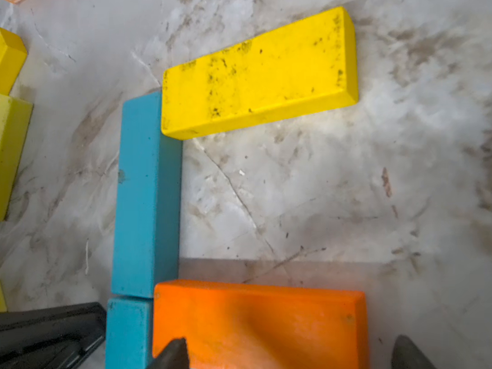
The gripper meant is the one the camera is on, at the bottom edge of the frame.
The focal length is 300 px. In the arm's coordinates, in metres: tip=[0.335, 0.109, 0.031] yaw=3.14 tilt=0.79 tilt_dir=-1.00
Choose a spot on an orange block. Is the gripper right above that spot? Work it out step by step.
Orange block: pixel (261, 335)
Spot straight below the gripper: (297, 351)
Offset right in the picture ≈ -0.014 m
Offset up in the picture ≈ 0.003 m
Picture right, in the arm's axes = (cos(yaw), sin(yaw)) = (cos(3.14), sin(3.14)) = (-1.000, 0.002)
Picture up, in the arm's axes = (-sin(yaw), cos(yaw)) = (-0.002, -1.000)
Move = offset right × picture right + offset up × picture up = -0.014 × (-1.000, 0.002) + 0.003 × (-0.002, -1.000) = (0.014, -0.003) m
Target = tip + move = (0.335, 0.109) + (0.014, -0.003) = (0.349, 0.106) m
Length of the move = √(0.014² + (-0.003)²) = 0.014 m
Lined up (within 0.02 m)? 0.014 < 0.02, so yes
